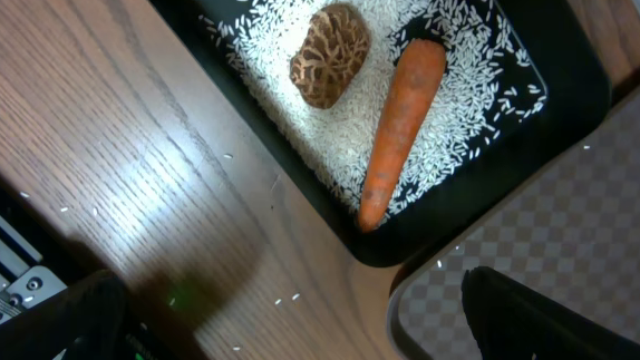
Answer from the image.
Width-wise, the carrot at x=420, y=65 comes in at 24 mm.
